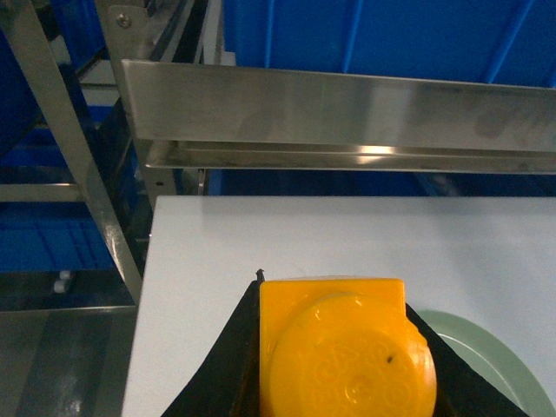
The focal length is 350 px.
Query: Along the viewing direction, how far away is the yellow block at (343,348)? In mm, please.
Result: 60 mm
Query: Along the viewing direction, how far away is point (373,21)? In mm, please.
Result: 271 mm
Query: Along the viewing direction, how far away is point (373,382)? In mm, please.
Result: 60 mm
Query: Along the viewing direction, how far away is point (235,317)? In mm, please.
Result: 77 mm
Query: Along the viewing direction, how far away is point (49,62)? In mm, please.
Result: 354 mm
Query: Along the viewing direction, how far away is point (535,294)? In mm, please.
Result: 402 mm
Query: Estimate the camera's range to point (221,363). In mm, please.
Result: 67 mm
